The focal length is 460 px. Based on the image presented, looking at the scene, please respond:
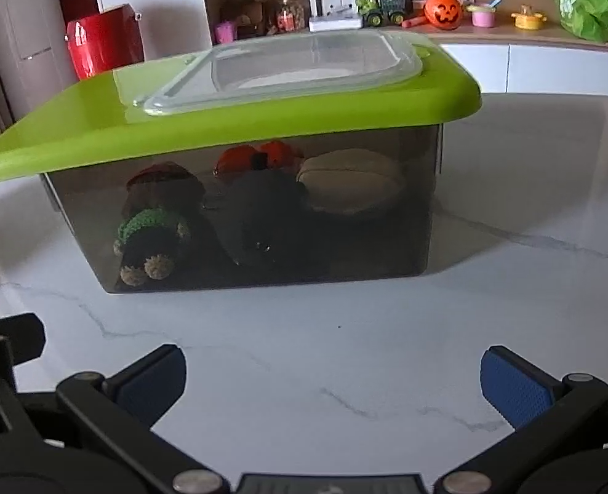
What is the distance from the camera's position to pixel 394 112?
24.7 cm

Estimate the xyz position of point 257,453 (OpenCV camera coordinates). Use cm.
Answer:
(-3.0, 12.6, 25.9)

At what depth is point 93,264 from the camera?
1.193 ft

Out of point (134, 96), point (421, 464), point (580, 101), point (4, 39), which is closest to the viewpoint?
point (421, 464)

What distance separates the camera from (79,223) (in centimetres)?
33.2

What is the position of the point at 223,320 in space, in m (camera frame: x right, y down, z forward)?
(-0.064, 0.057, 0.349)

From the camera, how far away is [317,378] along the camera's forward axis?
0.30m

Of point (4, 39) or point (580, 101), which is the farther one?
point (4, 39)

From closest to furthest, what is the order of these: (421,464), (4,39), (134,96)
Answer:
(421,464)
(134,96)
(4,39)

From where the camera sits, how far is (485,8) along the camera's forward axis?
1.57 meters

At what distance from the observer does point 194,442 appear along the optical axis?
0.884 ft

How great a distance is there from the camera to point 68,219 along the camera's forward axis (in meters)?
0.33

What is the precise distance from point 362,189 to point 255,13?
1.70 meters

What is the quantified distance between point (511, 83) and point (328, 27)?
790mm

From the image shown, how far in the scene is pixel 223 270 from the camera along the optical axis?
356mm

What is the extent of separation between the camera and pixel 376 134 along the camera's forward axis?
268 millimetres

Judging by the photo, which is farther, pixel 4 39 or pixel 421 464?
pixel 4 39

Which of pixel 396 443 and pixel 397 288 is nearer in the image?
pixel 396 443

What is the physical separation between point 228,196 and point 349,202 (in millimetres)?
83

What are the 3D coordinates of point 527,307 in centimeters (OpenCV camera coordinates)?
(17.2, 4.7, 31.9)

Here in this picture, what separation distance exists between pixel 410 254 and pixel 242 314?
13.8 centimetres

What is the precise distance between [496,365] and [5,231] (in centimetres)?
60.3

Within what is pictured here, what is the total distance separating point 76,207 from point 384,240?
9.31 inches
